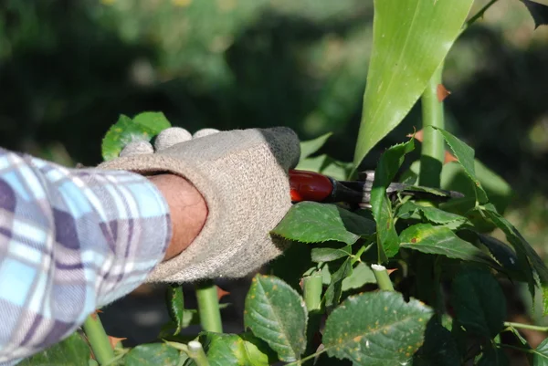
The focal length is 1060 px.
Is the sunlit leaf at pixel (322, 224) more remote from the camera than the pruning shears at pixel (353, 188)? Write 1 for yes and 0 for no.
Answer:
0
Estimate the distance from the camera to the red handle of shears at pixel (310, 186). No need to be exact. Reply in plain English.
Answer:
Estimated at 32 inches.
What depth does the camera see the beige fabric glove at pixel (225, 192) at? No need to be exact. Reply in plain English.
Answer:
About 29 inches from the camera.
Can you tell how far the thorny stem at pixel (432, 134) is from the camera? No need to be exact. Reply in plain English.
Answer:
33 inches.
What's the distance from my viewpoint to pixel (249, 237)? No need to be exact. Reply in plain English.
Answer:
That's 30 inches.
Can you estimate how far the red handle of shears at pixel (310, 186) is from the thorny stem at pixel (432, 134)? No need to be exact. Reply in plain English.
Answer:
Best guess: 4 inches.
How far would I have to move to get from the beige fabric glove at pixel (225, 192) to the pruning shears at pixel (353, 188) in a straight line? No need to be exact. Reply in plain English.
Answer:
They're about 5 inches apart.
